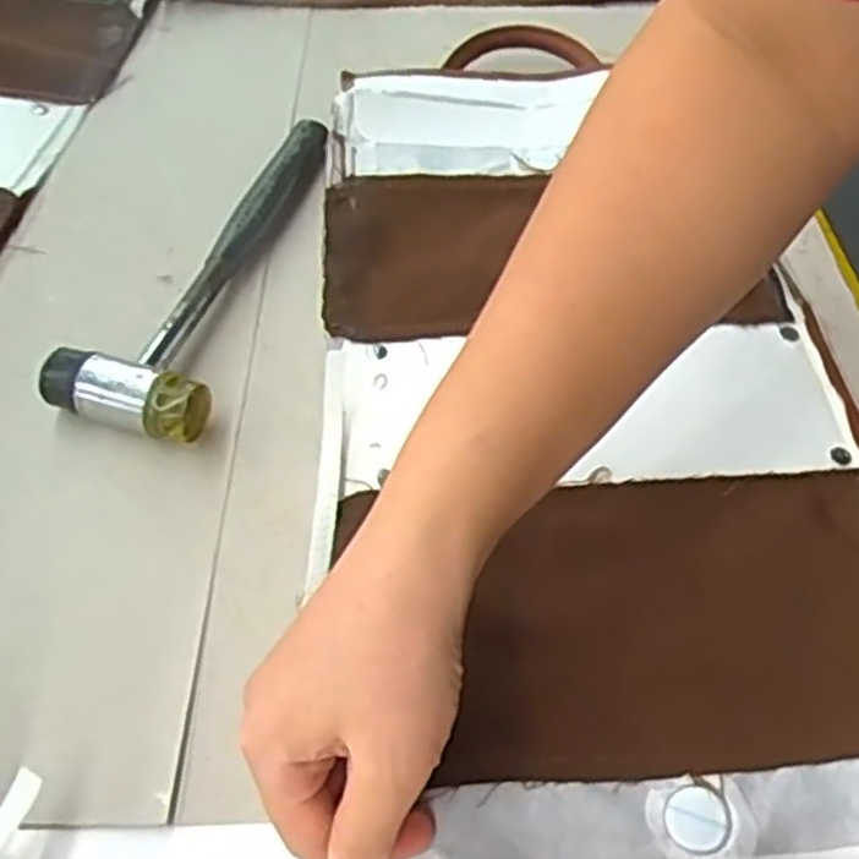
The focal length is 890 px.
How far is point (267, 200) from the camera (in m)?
0.429
